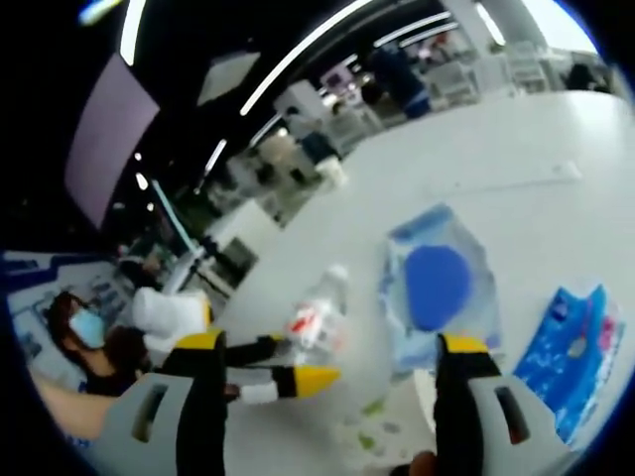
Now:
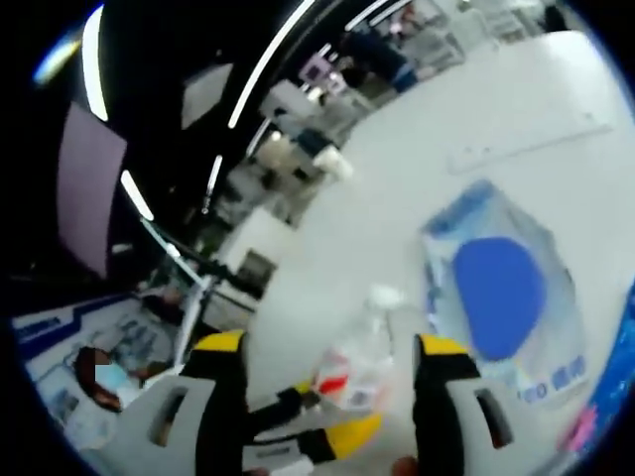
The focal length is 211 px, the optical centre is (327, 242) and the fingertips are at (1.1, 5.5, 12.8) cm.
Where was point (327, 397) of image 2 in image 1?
[297, 334]
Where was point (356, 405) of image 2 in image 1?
[319, 340]
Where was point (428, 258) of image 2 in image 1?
[388, 254]
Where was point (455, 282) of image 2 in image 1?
[405, 273]
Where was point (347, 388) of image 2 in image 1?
[313, 326]
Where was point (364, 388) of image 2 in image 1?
[326, 328]
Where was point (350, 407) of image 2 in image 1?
[315, 341]
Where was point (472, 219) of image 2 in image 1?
[428, 231]
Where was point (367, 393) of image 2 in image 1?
[328, 333]
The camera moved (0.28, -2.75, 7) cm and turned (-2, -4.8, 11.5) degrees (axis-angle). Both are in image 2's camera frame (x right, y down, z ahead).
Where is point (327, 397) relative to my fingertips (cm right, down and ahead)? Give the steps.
Same point in image 1: (297, 334)
Lens distortion: too large to triangulate
Depth by eye: about 13.9 cm
Right of the camera: about 0.0 cm
Down from the camera: about 12.7 cm
Offset = (right, down, depth) - fingertips = (0.0, 12.7, 13.9) - (1.1, 5.5, 12.8) = (-1.1, 7.2, 1.1) cm
Would closing now pinch that exact spot? no
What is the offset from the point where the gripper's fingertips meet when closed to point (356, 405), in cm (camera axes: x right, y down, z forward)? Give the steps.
Same point in image 1: (319, 340)
Lens distortion: too large to triangulate
Depth by eye: about 13.6 cm
Right of the camera: about 2.4 cm
Down from the camera: about 13.6 cm
Offset = (right, down, depth) - fingertips = (2.4, 13.6, 13.6) - (1.1, 5.5, 12.8) = (1.3, 8.1, 0.8) cm
Would closing now pinch that exact spot? no
